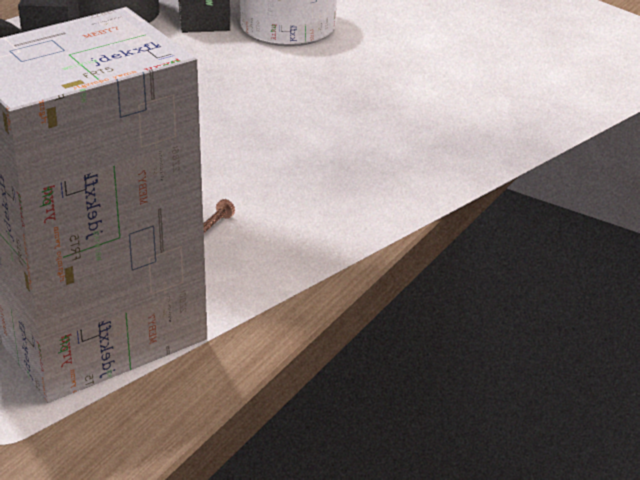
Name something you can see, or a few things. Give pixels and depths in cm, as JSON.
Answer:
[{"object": "bolt", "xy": [221, 212], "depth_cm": 75.8}]

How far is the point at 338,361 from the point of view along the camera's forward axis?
2025 millimetres

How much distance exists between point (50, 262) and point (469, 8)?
54.4 cm

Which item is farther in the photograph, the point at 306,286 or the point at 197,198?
the point at 306,286

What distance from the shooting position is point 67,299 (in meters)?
0.60

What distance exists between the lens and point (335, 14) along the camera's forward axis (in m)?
0.98

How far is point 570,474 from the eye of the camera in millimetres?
1826

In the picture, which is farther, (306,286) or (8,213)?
(306,286)

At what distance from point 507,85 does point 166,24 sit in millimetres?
271

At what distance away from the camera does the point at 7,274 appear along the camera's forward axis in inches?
24.12

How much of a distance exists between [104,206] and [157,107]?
5.2 cm

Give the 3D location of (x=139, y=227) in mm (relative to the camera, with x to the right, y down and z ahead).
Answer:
(-86, -6, 605)

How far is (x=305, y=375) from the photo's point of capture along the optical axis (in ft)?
2.23

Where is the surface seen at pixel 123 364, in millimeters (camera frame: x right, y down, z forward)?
(-99, 63, 642)

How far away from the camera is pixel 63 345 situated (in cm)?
61.3

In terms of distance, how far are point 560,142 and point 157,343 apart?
1.106 ft

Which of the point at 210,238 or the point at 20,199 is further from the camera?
the point at 210,238

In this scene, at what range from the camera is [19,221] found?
1.872 feet
